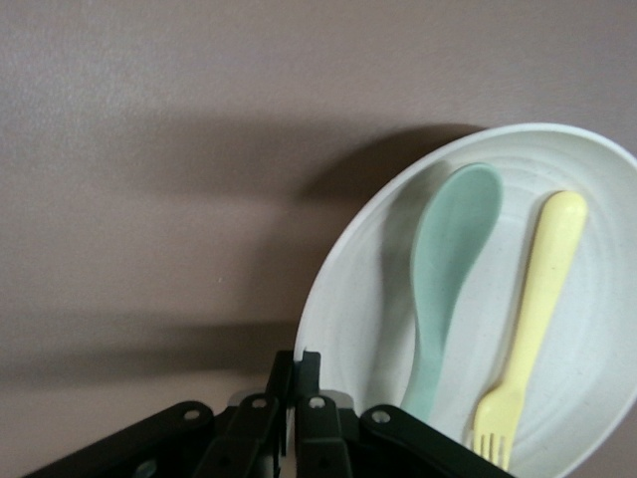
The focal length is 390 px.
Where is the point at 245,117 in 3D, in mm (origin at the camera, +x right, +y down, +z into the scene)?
(-29, -49, 148)

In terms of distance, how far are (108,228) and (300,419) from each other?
0.333 ft

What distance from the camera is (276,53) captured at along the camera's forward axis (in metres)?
0.14

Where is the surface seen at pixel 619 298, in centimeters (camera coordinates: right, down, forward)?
(15.4, 2.8, 19.7)

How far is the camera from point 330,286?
0.16 m

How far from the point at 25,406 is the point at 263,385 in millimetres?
98

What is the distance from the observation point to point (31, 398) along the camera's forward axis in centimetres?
15.8

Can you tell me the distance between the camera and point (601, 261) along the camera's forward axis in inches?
7.53

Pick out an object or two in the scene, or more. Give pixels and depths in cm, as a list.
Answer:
- fork (541, 299): 18.3 cm
- plate (350, 310): 16.5 cm

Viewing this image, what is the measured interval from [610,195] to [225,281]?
0.583ft

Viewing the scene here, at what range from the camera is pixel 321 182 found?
0.16 metres

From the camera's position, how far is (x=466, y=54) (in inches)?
6.38

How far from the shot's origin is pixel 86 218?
5.70 inches

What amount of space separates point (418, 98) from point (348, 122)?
3.2cm

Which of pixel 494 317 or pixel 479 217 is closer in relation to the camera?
pixel 479 217

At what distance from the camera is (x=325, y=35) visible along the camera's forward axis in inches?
5.80

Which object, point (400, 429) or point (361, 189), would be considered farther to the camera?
point (361, 189)

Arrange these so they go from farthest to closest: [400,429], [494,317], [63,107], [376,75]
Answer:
[494,317] → [376,75] → [63,107] → [400,429]
